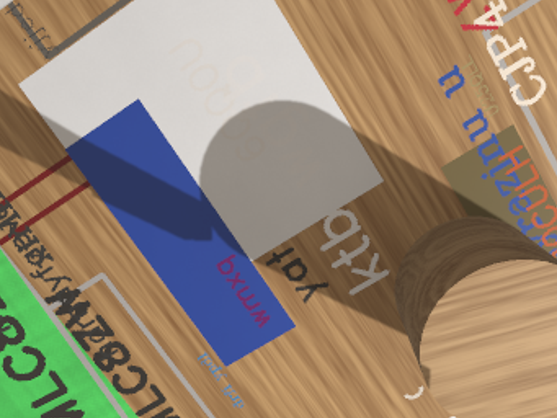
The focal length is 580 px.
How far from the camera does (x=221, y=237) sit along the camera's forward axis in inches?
7.72

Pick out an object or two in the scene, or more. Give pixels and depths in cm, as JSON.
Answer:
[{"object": "cylinder", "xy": [500, 325], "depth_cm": 15.1}]

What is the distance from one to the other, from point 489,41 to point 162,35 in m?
0.10

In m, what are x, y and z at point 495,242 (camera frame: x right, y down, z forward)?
(0.062, 0.010, 0.162)

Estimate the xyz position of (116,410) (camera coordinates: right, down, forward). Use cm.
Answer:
(-6.0, 7.5, 21.4)

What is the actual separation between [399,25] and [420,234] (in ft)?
0.22

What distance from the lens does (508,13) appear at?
17.6cm

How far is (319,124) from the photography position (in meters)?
0.19

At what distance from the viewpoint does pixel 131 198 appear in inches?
7.65

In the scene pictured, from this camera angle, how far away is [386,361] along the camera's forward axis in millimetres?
204

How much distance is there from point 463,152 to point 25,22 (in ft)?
0.47

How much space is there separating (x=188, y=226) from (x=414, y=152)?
79 mm

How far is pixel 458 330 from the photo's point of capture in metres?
0.15

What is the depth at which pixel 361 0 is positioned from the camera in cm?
17.7

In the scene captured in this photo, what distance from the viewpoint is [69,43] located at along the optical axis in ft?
0.60
